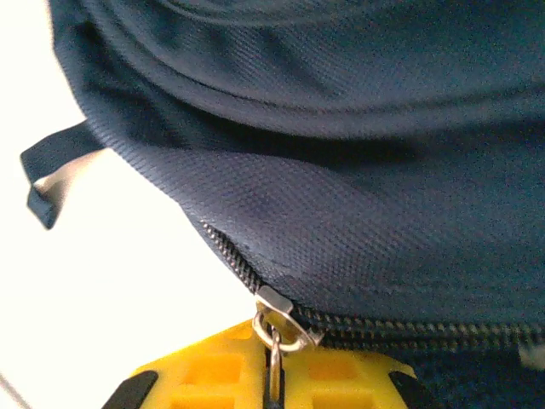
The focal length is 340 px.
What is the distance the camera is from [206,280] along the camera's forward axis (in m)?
0.17

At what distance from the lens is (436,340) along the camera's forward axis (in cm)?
6.9

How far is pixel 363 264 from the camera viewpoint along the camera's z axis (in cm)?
7.2

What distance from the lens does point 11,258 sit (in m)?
0.22

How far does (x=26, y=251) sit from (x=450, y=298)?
0.24 metres

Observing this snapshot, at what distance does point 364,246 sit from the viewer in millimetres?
72

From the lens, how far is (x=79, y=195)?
201 mm

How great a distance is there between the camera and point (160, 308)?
0.18m

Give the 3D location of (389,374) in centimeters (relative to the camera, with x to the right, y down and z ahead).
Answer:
(2.2, 3.1, 6.2)

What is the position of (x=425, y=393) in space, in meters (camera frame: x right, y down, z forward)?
(0.026, 0.031, 0.056)

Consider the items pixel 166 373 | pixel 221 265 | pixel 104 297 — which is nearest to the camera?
pixel 166 373

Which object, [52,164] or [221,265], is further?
[52,164]

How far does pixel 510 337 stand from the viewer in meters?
0.07

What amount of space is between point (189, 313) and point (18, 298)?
132mm

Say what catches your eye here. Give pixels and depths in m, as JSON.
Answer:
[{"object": "slider", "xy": [278, 311], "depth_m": 0.074}, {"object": "teeth", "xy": [409, 329], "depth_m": 0.070}]

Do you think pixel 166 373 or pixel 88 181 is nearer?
pixel 166 373

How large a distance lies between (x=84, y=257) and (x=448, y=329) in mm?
197

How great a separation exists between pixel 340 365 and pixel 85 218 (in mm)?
183
